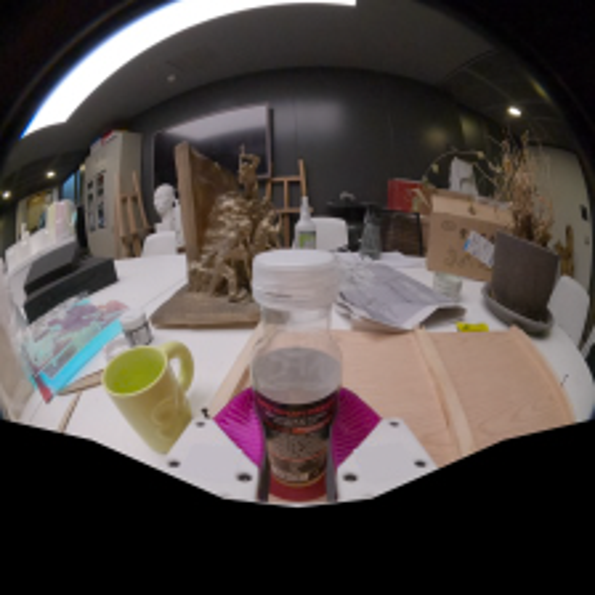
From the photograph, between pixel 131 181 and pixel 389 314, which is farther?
pixel 131 181

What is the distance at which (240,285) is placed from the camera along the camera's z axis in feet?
1.52

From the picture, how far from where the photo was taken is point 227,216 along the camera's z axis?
53.4 cm

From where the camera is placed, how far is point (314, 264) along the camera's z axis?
87 millimetres

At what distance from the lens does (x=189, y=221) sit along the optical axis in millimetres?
468

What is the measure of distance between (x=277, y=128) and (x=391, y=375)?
8.233ft

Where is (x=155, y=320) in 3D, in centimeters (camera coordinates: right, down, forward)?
(-28.6, 4.7, 39.7)

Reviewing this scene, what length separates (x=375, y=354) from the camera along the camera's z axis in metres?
0.34

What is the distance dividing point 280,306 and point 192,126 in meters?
2.87

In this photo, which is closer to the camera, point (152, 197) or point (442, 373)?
point (442, 373)

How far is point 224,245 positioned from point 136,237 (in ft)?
8.67

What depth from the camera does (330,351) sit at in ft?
0.35

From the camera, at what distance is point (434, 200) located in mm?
676

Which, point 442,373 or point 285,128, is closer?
point 442,373

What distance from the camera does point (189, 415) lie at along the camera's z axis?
8.05 inches

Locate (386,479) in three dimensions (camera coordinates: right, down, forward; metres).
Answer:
(0.031, 0.064, 0.057)

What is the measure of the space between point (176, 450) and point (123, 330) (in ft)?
1.24

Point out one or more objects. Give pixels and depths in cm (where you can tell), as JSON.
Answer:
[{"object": "yellow-green mug", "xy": [152, 394], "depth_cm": 15.4}, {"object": "clear plastic bottle", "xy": [296, 333]}, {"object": "plant pot", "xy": [524, 272]}, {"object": "brown wooden model", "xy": [229, 253], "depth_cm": 43.8}, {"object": "blue book", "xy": [81, 341]}, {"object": "pale wooden table", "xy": [452, 386], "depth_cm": 23.1}]
